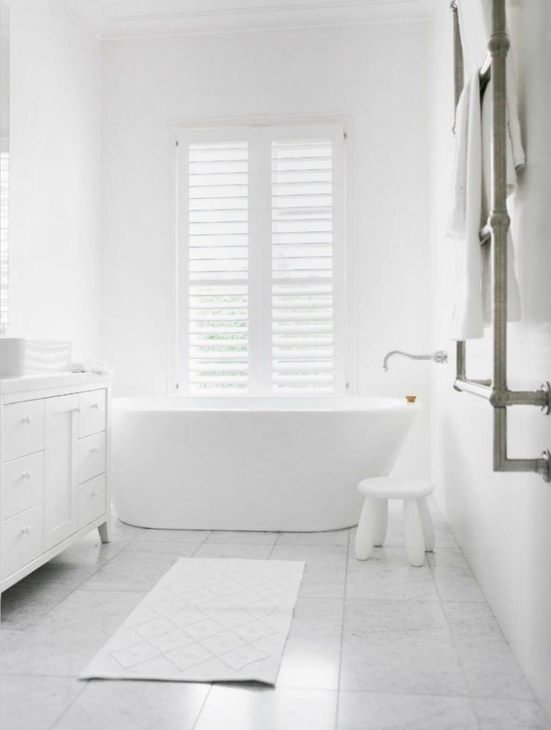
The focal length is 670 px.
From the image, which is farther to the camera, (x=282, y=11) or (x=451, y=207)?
(x=282, y=11)

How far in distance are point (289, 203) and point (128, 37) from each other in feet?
4.82

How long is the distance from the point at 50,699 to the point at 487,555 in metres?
1.42

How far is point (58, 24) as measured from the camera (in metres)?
3.62

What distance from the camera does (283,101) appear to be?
13.2ft

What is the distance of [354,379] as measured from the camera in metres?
3.96

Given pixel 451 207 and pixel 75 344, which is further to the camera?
pixel 75 344

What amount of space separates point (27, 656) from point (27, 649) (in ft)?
0.18

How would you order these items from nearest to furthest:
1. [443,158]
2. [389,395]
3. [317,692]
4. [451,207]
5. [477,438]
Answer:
[317,692]
[451,207]
[477,438]
[443,158]
[389,395]

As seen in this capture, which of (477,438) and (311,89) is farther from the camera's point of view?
(311,89)

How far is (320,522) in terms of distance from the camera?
315 centimetres

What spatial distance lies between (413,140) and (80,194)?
1985 millimetres

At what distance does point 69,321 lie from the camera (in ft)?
12.3

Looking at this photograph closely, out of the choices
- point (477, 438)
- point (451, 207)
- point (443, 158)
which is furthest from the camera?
point (443, 158)

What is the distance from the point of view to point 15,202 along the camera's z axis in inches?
124

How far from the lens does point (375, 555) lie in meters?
2.77

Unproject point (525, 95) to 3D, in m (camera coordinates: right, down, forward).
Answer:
(0.64, -0.69, 1.70)

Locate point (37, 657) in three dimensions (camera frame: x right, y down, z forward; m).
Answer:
(-0.66, 0.82, 1.86)

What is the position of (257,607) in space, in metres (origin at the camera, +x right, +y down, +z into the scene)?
(-0.06, 0.80, 2.21)

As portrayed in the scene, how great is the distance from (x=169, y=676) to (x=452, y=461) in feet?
5.83

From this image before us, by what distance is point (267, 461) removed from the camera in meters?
3.10

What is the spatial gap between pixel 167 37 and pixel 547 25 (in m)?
3.18

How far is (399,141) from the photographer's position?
3971 millimetres
